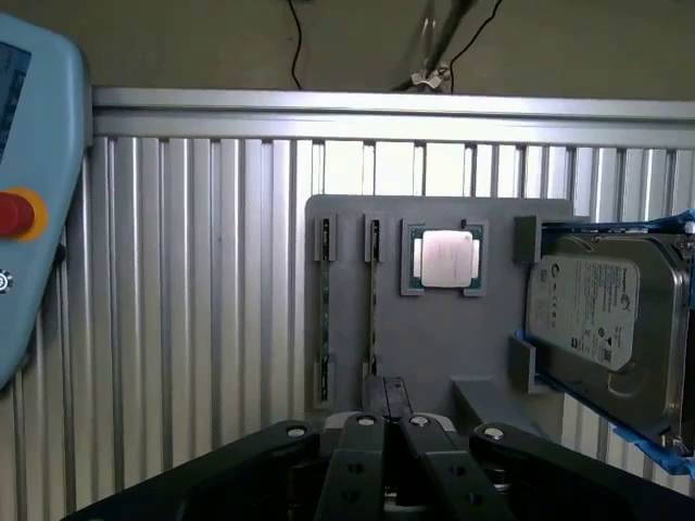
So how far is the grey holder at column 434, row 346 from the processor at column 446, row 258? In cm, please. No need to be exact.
7cm
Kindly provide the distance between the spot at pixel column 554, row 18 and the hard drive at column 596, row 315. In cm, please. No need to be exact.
121cm
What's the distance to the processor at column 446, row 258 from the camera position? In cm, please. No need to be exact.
32cm
